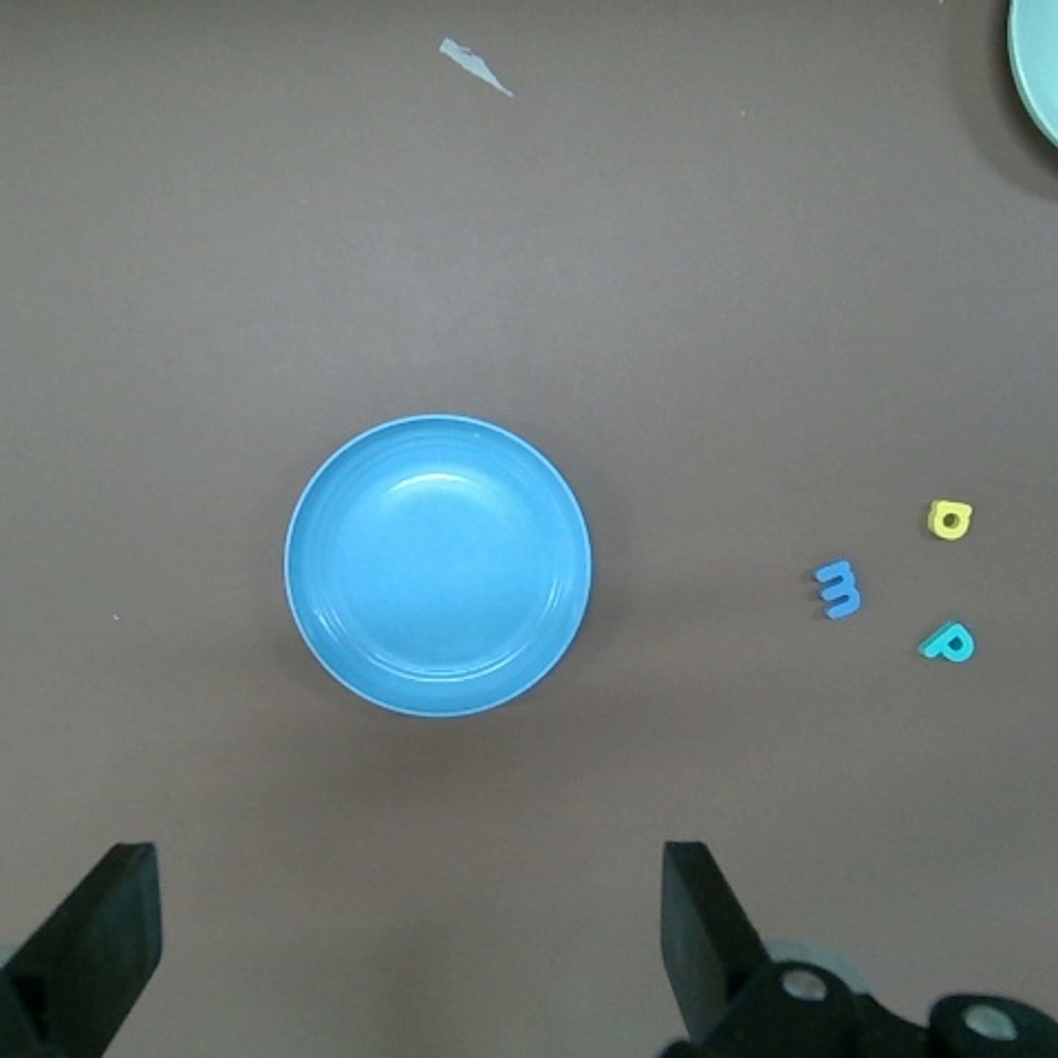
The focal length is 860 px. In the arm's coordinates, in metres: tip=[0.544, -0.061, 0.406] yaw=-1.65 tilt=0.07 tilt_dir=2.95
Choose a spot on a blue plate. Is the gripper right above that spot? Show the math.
Blue plate: at (439, 560)
Spot straight below the gripper: (457, 535)
Gap right in the image ≈ -0.012 m
Gap up in the image ≈ -0.016 m
Image right, in the arm's axes = (cos(yaw), sin(yaw)) = (cos(-1.65), sin(-1.65)) = (-0.079, -0.997)
Image up, in the arm's axes = (-sin(yaw), cos(yaw)) = (0.997, -0.079)
Move = gap right × image right + gap up × image up = -0.012 × (-0.079, -0.997) + (-0.016) × (0.997, -0.079) = (-0.015, 0.013) m
New position = tip + move = (0.544, -0.061) + (-0.015, 0.013) = (0.529, -0.048) m
Distance to move = √((-0.015)² + 0.013²) = 0.01985 m
Lined up (within 0.02 m)? 0.01985 < 0.02, so yes
